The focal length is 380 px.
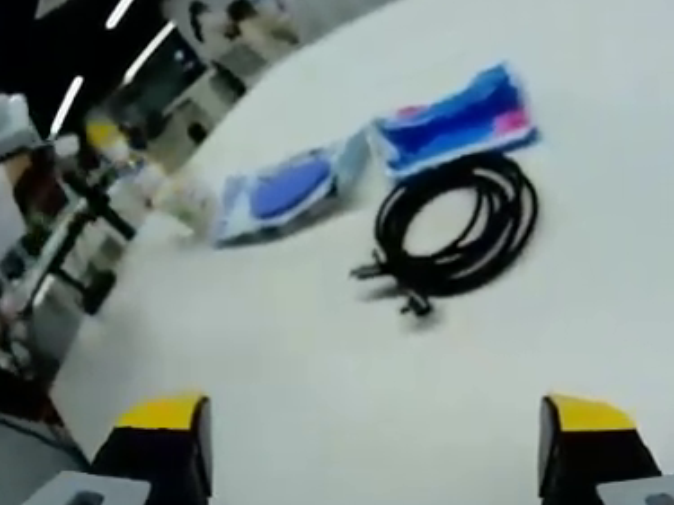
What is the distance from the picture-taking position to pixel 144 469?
0.230 feet

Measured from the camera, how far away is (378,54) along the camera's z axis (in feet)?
1.92

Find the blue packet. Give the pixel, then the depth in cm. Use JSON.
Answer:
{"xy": [452, 119], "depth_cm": 29.0}

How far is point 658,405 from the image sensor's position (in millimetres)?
104

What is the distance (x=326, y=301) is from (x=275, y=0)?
3996 mm

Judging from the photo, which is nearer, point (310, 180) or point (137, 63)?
point (310, 180)

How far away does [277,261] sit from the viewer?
0.34m

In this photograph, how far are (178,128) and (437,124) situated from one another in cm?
514.1

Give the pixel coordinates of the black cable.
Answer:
(464,223)

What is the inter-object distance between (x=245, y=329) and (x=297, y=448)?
0.13 m

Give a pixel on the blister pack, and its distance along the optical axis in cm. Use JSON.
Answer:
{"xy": [283, 191], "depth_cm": 40.4}

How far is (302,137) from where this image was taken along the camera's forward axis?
1.711ft

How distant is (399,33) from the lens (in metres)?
0.62

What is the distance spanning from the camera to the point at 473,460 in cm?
14.3

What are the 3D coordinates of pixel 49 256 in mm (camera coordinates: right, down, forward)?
(-584, 18, 610)

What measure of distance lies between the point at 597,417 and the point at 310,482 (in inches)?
6.19

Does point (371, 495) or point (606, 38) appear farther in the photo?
point (606, 38)

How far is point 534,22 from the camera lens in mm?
361

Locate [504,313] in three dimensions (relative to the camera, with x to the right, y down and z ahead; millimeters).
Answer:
(85, 33, 182)
